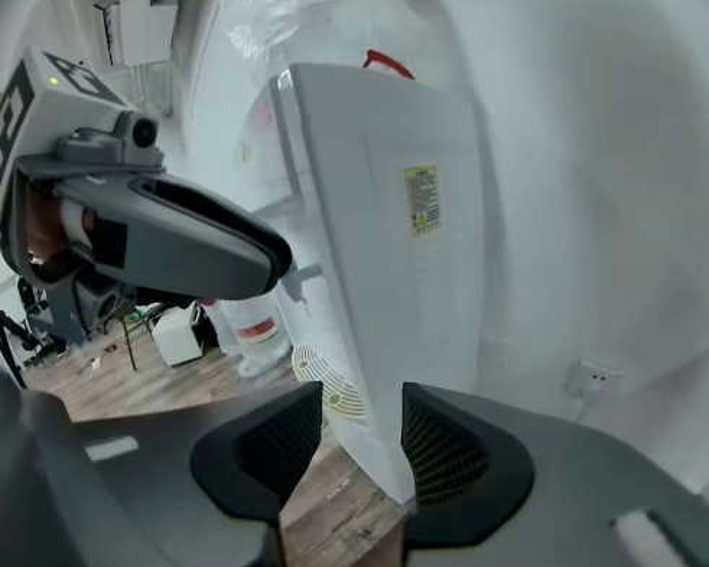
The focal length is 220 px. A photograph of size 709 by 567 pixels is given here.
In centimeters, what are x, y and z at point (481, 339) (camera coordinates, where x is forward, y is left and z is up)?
(41.5, -27.0, -12.1)

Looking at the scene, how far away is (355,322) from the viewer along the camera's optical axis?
18.3 cm

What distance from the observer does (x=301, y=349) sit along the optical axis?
1.396 ft

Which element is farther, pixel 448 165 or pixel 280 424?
pixel 448 165

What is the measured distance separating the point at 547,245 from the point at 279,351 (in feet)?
3.706

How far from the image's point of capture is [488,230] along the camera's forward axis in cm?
32.4

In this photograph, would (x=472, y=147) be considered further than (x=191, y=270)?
Yes

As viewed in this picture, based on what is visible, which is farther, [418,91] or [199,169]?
[199,169]

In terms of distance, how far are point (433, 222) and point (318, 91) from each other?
164 mm

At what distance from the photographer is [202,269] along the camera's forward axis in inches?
2.79

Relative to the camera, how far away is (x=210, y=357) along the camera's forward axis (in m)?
1.192

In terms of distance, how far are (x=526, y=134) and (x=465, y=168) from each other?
11.7cm

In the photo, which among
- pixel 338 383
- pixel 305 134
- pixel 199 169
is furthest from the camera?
pixel 199 169

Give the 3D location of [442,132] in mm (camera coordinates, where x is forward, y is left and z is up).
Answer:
(202, -97, 169)

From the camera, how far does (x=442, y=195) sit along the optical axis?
0.222 metres

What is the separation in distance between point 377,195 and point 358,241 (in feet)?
0.137

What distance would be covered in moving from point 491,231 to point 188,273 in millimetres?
394

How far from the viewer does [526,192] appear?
257 mm

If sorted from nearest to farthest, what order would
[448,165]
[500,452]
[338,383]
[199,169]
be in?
[500,452]
[448,165]
[338,383]
[199,169]

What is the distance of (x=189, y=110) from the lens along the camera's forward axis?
169.1cm

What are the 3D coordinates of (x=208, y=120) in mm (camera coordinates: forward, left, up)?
(1234, 1113, 1227)

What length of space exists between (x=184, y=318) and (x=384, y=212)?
5.008ft

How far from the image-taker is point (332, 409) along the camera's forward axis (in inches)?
11.43
